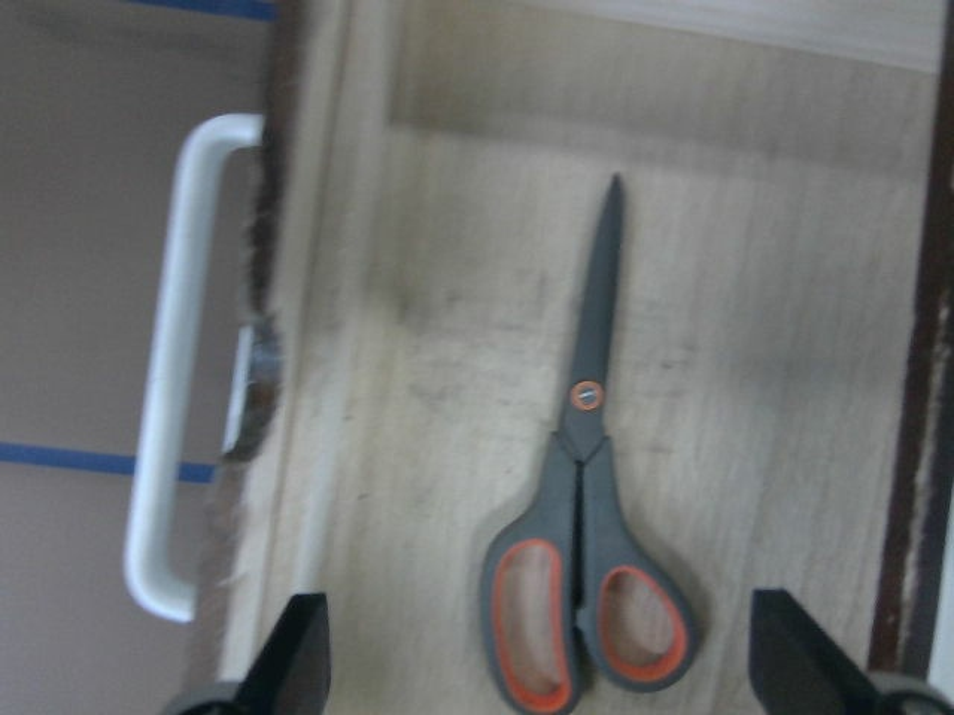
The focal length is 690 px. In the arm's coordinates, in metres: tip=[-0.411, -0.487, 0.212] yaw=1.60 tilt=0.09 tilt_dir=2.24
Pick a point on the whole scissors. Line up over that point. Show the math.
Whole scissors: pixel (571, 539)
Going straight down, the gripper lands at: (495, 499)
Error right in the image ≈ 0.027 m
Error up in the image ≈ -0.013 m
Image right, in the arm's axes = (cos(yaw), sin(yaw)) = (cos(1.60), sin(1.60)) = (-0.029, 1.000)
Image up, in the arm's axes = (-sin(yaw), cos(yaw)) = (-1.000, -0.029)
Move = error right × image right + error up × image up = 0.027 × (-0.029, 1.000) + (-0.013) × (-1.000, -0.029) = (0.012, 0.027) m
Target = tip + move = (-0.411, -0.487) + (0.012, 0.027) = (-0.399, -0.460) m
Distance to move = √(0.012² + 0.027²) = 0.030 m
Lined up before the move (within 0.02 m)? 0.030 ≥ 0.02, so no
